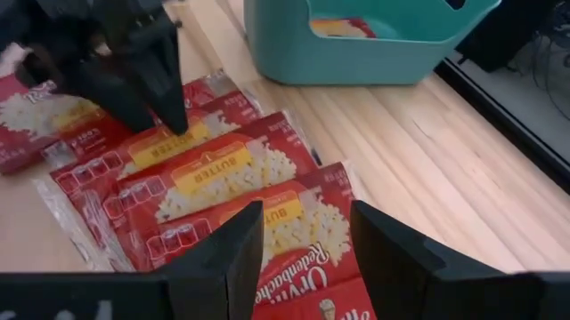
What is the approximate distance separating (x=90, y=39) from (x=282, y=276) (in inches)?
8.24

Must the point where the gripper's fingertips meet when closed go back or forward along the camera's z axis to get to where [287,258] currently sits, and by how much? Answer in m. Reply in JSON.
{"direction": "forward", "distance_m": 0.096}

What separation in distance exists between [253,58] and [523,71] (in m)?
2.528

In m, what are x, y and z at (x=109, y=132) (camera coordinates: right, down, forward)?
(-0.149, -0.025, 0.247)

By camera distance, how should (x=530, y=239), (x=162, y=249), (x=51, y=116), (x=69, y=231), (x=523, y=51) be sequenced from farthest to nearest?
1. (x=523, y=51)
2. (x=530, y=239)
3. (x=51, y=116)
4. (x=69, y=231)
5. (x=162, y=249)

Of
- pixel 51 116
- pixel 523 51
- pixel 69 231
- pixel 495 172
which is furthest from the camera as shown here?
pixel 523 51

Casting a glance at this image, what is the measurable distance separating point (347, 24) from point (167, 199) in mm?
357

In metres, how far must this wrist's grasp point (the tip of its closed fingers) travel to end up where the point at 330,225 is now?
0.121

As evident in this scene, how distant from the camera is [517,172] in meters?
0.332

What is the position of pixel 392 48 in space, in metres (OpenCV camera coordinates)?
(0.119, -0.124, 0.317)

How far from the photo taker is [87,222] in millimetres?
190

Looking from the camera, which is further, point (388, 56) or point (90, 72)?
point (388, 56)

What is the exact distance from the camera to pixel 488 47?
191.9cm

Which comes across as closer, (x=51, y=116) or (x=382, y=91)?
(x=51, y=116)

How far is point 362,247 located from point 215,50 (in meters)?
0.334

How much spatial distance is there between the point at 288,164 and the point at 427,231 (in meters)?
0.144

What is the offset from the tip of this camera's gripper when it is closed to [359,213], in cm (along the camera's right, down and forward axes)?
(1.4, -0.1, -1.3)

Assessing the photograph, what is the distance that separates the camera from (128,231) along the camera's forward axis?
188 millimetres

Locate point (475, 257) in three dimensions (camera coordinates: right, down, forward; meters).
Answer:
(0.172, 0.087, 0.258)

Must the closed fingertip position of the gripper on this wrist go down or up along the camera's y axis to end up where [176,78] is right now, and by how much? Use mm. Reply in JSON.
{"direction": "up", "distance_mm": 78}

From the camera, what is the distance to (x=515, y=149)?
1.161 feet

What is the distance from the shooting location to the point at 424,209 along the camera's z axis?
0.912ft

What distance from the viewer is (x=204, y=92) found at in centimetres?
28.9

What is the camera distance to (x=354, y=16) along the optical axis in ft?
1.458

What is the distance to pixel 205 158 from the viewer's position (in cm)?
22.6

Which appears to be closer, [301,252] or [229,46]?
[301,252]

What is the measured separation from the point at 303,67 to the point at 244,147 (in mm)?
134
